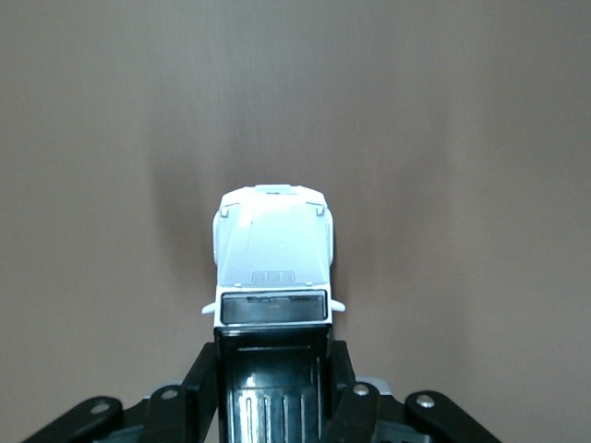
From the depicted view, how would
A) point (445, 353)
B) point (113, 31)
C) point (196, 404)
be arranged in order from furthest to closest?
1. point (445, 353)
2. point (113, 31)
3. point (196, 404)

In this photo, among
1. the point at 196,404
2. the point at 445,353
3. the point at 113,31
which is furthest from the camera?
the point at 445,353

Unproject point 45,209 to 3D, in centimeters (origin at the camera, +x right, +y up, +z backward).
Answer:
(-12.1, 0.7, -16.9)

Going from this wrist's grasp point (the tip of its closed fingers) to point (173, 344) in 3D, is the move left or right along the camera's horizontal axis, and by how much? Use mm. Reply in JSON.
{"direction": "left", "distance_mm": 52}

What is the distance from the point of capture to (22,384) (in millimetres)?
176

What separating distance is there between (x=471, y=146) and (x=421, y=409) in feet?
0.419

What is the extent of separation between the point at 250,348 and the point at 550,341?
159mm

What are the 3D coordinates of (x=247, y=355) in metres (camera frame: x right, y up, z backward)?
(-0.020, -0.050, -0.136)

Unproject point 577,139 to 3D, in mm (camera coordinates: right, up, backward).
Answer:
(140, 43, -178)

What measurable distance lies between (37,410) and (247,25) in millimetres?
214

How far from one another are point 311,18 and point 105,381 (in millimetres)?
204

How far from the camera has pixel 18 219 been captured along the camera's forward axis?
16.9 cm

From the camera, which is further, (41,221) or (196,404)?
(41,221)

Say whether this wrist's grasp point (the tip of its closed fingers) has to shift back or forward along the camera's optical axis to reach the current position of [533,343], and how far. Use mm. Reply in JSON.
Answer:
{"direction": "forward", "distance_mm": 22}

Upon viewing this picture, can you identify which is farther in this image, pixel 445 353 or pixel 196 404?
pixel 445 353

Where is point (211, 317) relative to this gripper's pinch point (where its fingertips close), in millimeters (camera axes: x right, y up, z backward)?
(-32, 17, -13)

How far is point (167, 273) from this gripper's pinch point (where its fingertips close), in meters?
0.067

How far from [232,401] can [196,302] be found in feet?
0.188

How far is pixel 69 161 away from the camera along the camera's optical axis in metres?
0.168

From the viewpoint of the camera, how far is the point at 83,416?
10.3 centimetres

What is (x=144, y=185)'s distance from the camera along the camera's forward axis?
17.0 centimetres

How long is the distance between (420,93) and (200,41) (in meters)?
0.107

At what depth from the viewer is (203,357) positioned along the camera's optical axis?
0.475 feet

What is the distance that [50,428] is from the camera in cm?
9.9

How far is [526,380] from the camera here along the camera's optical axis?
0.615ft

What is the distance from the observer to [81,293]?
174 mm
